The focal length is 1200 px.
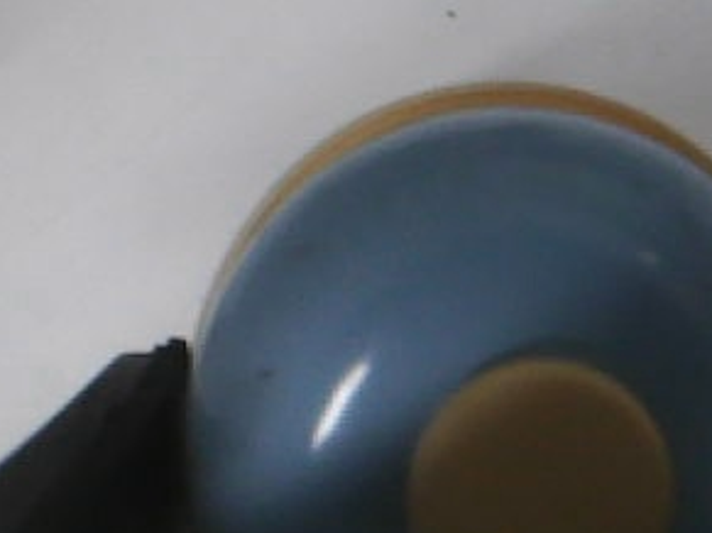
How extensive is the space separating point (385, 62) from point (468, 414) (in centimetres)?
10.8

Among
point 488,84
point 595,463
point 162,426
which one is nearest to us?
point 595,463

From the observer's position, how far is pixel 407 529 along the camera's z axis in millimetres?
93

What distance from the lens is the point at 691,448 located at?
9.2cm

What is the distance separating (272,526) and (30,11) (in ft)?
0.401

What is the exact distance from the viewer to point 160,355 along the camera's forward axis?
0.121 meters

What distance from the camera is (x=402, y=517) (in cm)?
9.3

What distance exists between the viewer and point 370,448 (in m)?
0.093

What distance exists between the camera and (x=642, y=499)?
0.089 meters

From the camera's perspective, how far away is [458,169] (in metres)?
0.096

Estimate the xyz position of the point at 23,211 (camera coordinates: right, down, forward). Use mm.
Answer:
(-50, -9, 192)

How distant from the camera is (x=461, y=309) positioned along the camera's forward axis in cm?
9.1

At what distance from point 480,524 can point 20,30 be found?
133 mm

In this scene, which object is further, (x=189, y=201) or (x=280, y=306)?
(x=189, y=201)

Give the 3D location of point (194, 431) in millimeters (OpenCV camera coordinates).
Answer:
(-13, 14, 106)

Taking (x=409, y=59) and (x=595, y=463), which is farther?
(x=409, y=59)

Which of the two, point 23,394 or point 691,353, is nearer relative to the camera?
point 691,353

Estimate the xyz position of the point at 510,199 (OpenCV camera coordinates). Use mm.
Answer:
(12, -5, 94)

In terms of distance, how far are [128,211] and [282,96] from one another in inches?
1.15

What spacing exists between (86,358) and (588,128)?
110mm

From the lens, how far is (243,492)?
9.9 cm

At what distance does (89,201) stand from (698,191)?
0.375 ft

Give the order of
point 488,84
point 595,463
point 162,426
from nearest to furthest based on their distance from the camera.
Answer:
1. point 595,463
2. point 162,426
3. point 488,84
